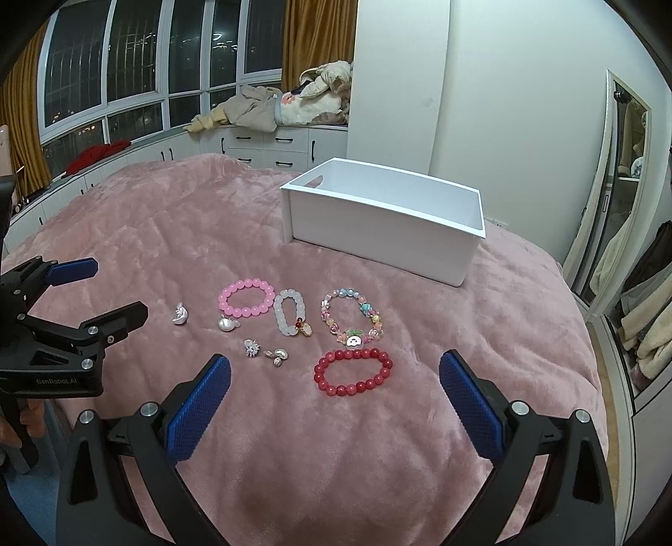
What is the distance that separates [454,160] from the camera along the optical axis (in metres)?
1.00

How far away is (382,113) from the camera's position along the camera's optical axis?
0.91m

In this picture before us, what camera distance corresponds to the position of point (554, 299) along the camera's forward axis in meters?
0.32

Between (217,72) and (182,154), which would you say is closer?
(182,154)

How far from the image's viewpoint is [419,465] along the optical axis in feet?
0.54

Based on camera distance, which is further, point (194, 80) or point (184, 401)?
point (194, 80)

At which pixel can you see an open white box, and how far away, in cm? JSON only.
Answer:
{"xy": [384, 218], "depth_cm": 32.7}

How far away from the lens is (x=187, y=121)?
2.04 metres

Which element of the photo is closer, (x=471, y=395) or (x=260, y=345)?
(x=471, y=395)

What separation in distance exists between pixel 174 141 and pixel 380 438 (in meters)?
2.18

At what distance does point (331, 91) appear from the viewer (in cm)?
117.1

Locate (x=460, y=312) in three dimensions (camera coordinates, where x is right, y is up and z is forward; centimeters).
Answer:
(16.3, -4.2, 30.7)

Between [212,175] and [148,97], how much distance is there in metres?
2.10

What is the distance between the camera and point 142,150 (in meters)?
1.26

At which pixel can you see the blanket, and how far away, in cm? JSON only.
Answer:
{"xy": [147, 218], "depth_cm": 43.3}

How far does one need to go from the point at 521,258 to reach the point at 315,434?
0.47 meters

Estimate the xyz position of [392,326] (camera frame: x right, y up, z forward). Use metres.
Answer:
(0.066, -0.054, 0.288)

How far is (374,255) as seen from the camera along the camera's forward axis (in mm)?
379

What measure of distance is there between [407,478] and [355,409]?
0.08 meters
